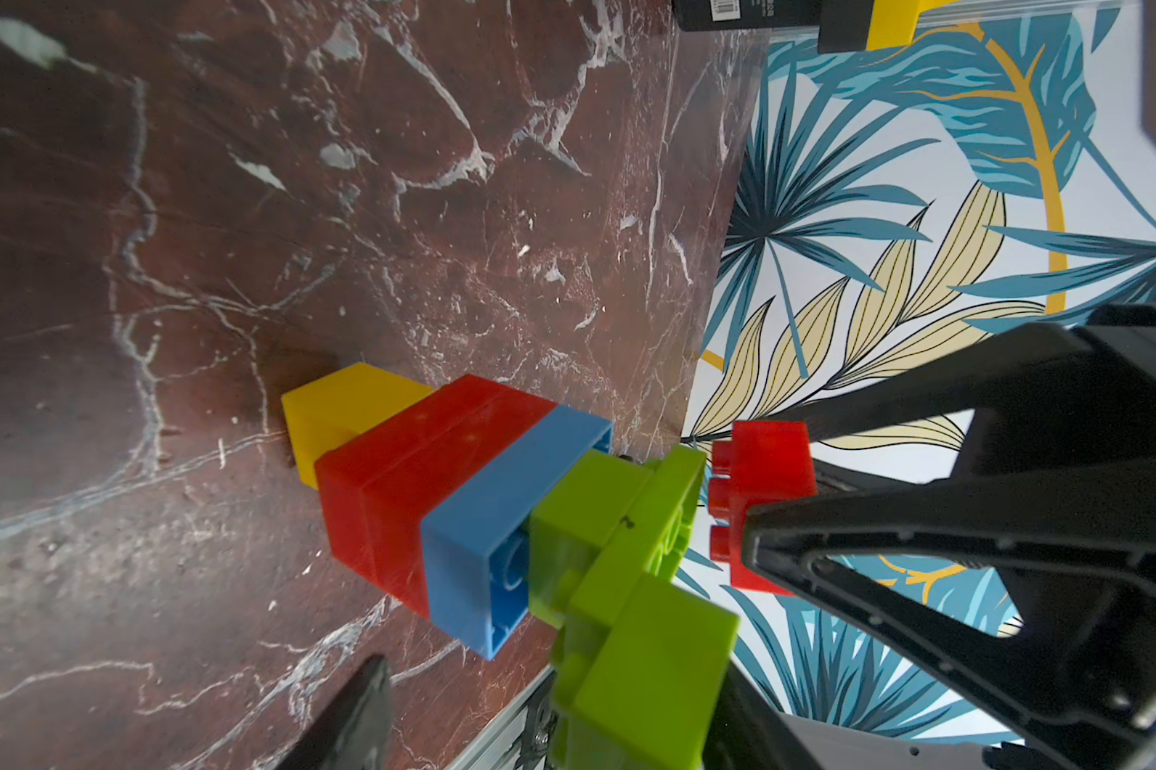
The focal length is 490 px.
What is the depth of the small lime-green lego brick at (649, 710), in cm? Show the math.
True span ≈ 2.1 cm
Edges: (578, 690), (708, 727)
Span in pixels = √((708 − 578)² + (727 − 690)²) = 135 px
Depth = focal length × true span ÷ span in pixels = 490 × 2.1 ÷ 135 = 7.6 cm
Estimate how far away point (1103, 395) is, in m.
0.114
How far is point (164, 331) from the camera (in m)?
0.131
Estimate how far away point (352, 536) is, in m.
0.132
